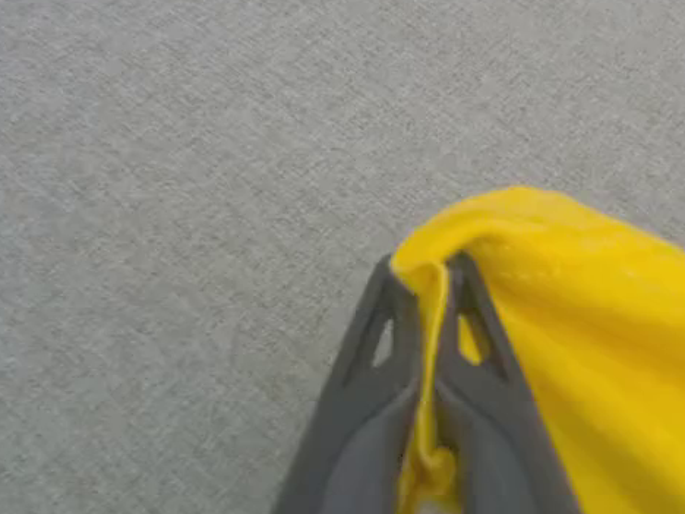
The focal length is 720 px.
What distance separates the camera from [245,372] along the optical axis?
18.0 cm

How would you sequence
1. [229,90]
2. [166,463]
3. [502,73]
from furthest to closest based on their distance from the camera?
[502,73] → [229,90] → [166,463]

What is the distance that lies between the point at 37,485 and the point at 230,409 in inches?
1.75

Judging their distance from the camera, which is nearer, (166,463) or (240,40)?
(166,463)

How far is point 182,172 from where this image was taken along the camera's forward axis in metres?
0.21

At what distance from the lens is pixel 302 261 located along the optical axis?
19.7 centimetres

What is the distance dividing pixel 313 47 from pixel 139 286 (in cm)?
10.2

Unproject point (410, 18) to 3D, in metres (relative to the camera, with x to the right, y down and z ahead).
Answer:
(0.024, -0.087, 0.255)

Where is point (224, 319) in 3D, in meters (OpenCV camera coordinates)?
(-0.030, 0.016, 0.186)

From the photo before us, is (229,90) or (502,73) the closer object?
(229,90)

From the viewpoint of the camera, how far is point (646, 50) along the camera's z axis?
26.6 cm

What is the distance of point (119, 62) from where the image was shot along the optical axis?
0.23 m

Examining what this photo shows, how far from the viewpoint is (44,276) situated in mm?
187

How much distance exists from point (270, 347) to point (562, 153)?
0.12 metres

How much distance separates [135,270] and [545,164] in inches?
5.03

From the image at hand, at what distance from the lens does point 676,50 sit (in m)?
0.27

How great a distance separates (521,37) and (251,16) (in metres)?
0.10

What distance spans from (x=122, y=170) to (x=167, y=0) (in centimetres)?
7.4

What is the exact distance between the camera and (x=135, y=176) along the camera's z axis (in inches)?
8.05

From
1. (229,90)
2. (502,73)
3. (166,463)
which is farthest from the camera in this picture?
(502,73)

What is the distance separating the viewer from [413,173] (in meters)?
0.22

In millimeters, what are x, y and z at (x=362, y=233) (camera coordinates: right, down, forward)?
(6, -7, 203)

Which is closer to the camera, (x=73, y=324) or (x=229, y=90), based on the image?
(x=73, y=324)
